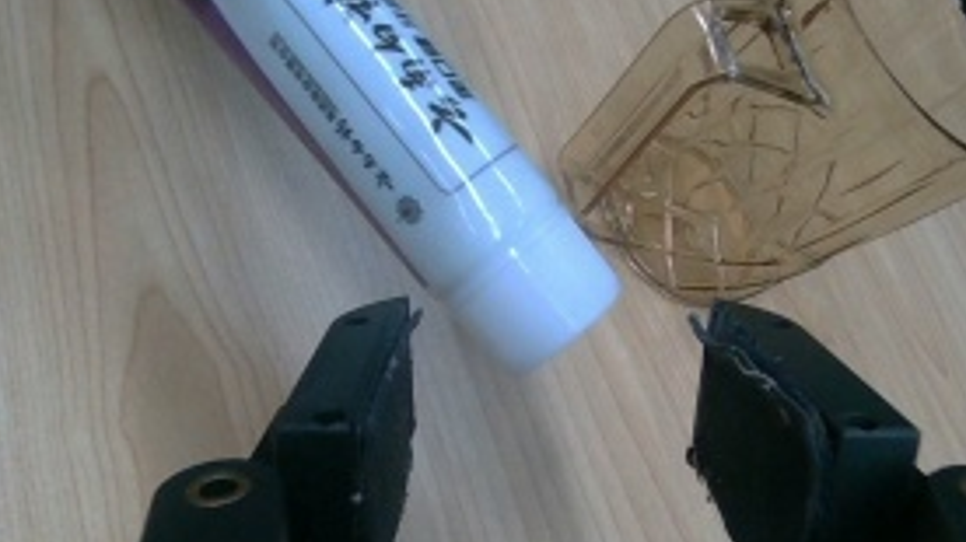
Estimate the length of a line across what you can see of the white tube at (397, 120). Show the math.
True size: about 2.6 cm
Endpoints: (337, 169), (456, 72)
Apparent size = sqrt((456 - 337)^2 + (169 - 72)^2) = 154 px
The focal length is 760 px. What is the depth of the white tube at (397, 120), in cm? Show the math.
Distance from the camera = focal length * true size / apparent size = 760 * 2.6 / 154 = 12.8 cm
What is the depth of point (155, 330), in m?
0.173
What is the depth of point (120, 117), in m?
0.188
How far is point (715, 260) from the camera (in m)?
0.229
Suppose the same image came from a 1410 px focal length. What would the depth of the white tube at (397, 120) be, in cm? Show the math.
Distance from the camera = focal length * true size / apparent size = 1410 * 2.6 / 154 = 23.8 cm
